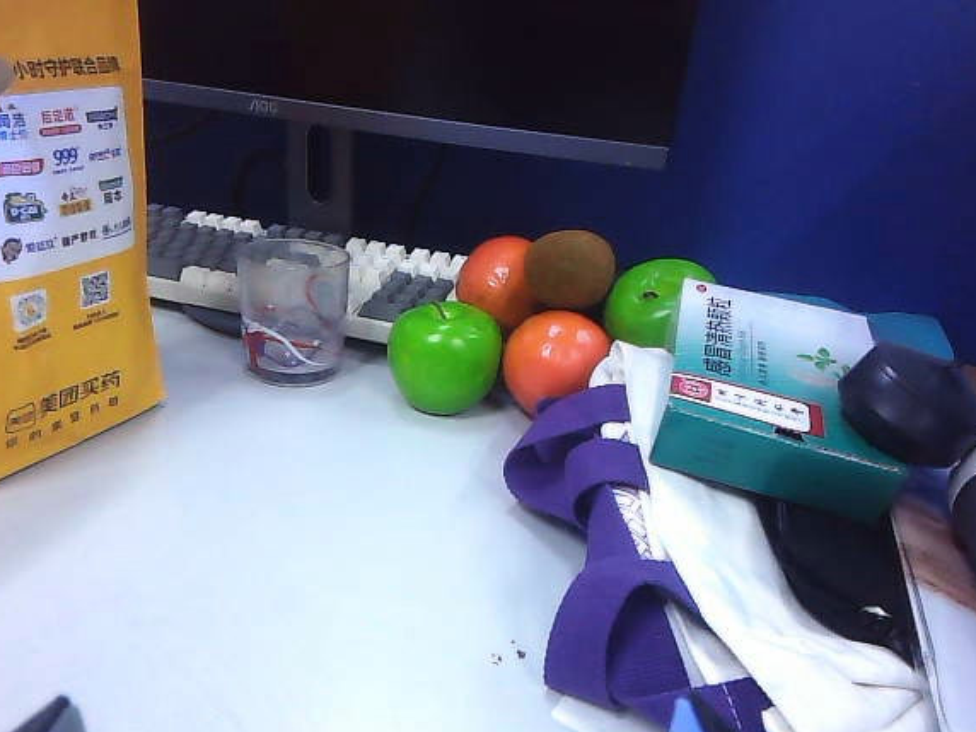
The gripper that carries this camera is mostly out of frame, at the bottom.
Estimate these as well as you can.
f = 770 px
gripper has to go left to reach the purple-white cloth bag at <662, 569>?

nope

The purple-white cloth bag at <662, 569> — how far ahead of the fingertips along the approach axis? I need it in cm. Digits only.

18.1

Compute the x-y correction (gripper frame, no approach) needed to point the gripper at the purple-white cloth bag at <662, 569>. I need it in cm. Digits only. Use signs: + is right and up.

9.3, -14.6

